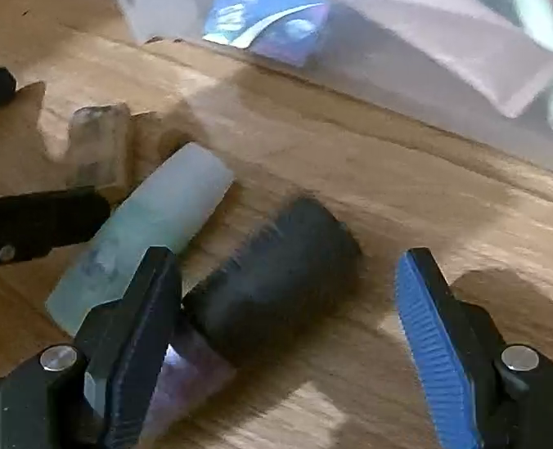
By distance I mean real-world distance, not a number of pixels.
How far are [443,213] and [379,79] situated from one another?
0.158ft

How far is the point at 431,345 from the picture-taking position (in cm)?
9.4

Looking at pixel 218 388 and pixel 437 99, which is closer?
pixel 218 388

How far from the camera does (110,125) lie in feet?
0.58

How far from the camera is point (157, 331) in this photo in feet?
0.33

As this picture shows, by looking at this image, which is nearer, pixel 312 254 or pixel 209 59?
pixel 312 254

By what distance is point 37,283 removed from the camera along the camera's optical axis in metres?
0.16

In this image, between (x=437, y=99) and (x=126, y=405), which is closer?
(x=126, y=405)

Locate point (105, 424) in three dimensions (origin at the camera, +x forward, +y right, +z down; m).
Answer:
(0.071, -0.026, 0.032)

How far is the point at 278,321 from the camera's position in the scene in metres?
0.13

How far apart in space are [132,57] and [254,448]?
0.540ft

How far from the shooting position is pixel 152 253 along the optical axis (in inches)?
4.46

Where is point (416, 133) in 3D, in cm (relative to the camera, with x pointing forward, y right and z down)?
(16.4, 4.7, -3.0)

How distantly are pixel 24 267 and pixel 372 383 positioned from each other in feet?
0.40

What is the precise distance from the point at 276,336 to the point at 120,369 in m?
0.06

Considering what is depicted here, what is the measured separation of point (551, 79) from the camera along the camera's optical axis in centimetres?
11.4

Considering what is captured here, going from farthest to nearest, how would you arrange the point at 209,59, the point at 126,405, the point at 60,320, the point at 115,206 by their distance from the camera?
the point at 209,59
the point at 115,206
the point at 60,320
the point at 126,405

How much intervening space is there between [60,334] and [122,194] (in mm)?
52

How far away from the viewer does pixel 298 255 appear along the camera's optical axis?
12.6cm

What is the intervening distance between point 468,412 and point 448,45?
0.10m

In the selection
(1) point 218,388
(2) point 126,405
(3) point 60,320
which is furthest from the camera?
(3) point 60,320

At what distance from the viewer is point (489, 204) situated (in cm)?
14.8

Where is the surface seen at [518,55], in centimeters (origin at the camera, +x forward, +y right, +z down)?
(11.4, 6.3, -4.2)
